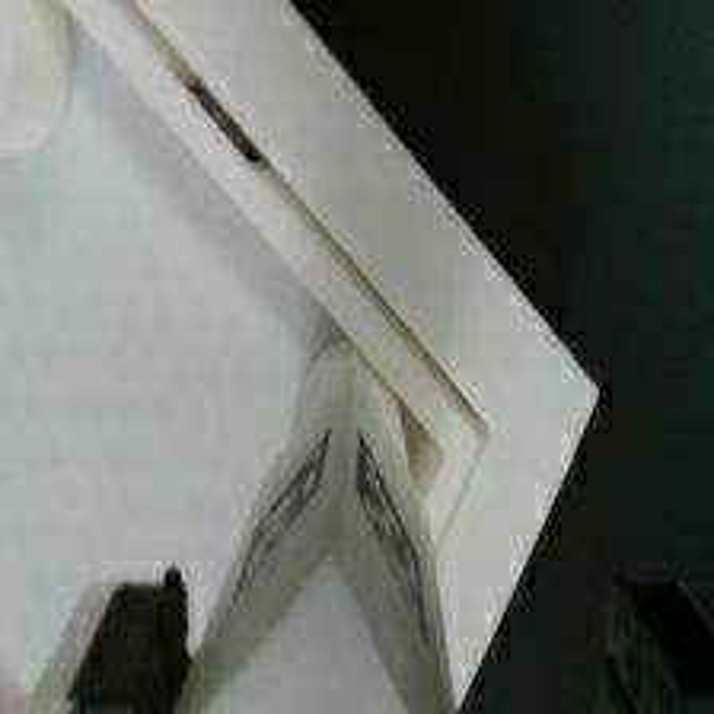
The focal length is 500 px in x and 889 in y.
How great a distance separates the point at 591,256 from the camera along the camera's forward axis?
15.0 cm

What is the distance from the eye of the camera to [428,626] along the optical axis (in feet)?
0.29

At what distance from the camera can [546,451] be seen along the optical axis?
130mm

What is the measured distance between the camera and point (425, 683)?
75mm

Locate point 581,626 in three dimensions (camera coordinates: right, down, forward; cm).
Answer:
(7.2, 5.1, 16.6)

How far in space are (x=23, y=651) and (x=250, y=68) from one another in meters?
0.13

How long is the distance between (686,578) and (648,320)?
0.169ft

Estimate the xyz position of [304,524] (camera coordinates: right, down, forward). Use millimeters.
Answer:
(-9, 15, 80)

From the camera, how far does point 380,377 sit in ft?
0.42

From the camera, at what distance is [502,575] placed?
13.3cm

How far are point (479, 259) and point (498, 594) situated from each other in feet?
0.17

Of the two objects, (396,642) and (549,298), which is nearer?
(396,642)

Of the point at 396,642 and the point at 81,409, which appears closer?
the point at 396,642

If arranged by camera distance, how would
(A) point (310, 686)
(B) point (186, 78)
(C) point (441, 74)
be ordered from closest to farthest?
(A) point (310, 686) < (B) point (186, 78) < (C) point (441, 74)

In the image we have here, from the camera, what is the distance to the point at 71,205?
0.476 ft

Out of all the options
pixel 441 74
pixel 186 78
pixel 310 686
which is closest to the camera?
pixel 310 686

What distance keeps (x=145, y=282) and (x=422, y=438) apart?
0.09 meters

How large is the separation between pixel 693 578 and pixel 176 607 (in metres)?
0.16

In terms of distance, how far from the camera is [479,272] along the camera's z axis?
124 mm

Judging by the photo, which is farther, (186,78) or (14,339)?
(14,339)

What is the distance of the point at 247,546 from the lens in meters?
0.10

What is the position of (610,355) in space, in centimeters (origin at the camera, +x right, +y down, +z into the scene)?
(7.6, 0.1, 15.4)

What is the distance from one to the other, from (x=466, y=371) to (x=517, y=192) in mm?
41
